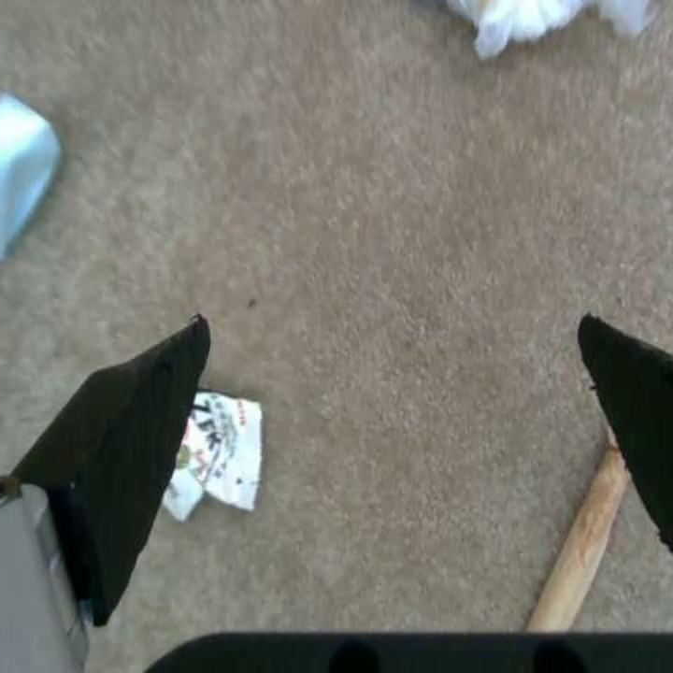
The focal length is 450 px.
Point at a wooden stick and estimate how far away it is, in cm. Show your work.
Location: (579, 562)
Opposite edges: (570, 530), (606, 545)
Size in the image = sqrt((606 - 570)**2 + (545 - 530)**2) = 39 px
Actual size ~ 2.0 cm
Distance from the camera = focal length * actual size / size in the image = 450 * 2.0 / 39 = 23.1 cm
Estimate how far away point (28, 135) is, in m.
0.282
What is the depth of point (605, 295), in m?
0.259
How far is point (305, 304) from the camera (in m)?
0.281
